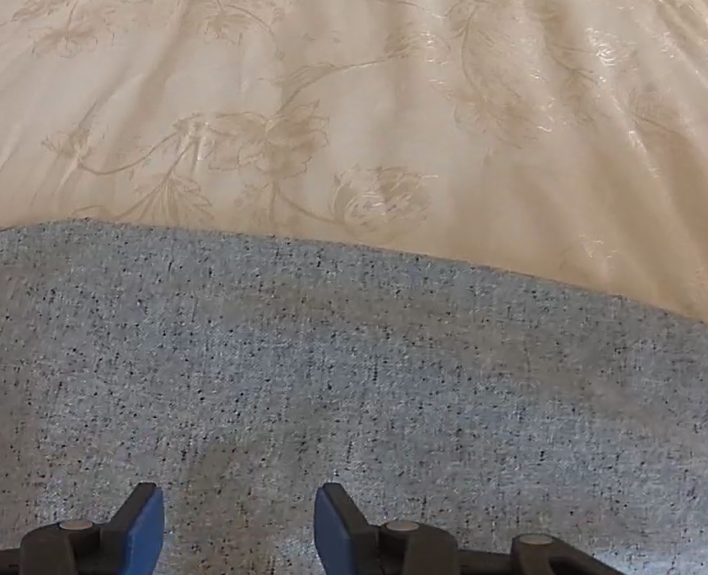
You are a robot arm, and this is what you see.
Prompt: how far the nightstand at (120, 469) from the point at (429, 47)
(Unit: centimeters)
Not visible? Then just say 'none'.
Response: none

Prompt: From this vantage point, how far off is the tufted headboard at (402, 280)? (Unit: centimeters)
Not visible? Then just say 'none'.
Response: none

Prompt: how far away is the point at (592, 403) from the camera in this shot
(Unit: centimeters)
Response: 26.0cm

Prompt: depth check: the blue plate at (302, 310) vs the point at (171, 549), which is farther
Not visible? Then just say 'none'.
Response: none

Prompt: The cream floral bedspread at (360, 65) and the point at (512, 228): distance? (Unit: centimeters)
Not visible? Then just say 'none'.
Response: 15.5cm

